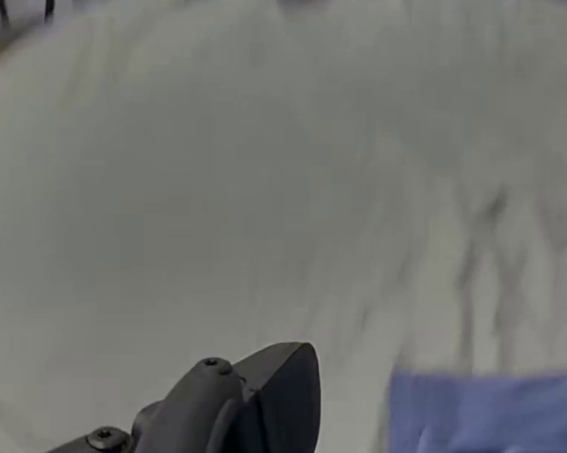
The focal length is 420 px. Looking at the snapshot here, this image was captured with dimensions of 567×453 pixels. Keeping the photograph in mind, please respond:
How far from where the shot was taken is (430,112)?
42.0 centimetres

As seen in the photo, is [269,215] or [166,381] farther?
[269,215]

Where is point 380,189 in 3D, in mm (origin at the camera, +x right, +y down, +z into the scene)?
(81, -31, 348)

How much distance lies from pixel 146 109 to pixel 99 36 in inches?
11.00

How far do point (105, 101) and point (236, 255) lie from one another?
29.1 cm

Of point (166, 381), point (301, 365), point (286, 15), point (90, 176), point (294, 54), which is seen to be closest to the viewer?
point (301, 365)

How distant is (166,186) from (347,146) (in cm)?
17.1

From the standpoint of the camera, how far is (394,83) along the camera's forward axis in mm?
463

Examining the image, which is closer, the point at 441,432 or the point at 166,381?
the point at 441,432

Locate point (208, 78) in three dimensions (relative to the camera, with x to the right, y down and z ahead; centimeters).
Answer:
(-10.0, -17.2, 49.3)

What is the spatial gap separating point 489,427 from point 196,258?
0.228 m

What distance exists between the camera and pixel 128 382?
0.260 metres

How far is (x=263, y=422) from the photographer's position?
8.9cm

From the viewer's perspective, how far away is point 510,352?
0.240m

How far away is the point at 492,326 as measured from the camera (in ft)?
0.837

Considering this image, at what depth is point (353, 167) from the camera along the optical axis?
14.57 inches

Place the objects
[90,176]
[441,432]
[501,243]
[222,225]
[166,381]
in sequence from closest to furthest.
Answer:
[441,432]
[166,381]
[501,243]
[222,225]
[90,176]

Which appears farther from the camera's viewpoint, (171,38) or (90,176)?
(171,38)

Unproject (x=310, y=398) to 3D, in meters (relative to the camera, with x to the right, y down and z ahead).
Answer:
(0.005, 0.048, 0.113)

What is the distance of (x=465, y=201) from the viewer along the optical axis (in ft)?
1.086

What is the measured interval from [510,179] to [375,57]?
264 mm

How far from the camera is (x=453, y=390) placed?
225mm

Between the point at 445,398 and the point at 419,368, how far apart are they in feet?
0.092
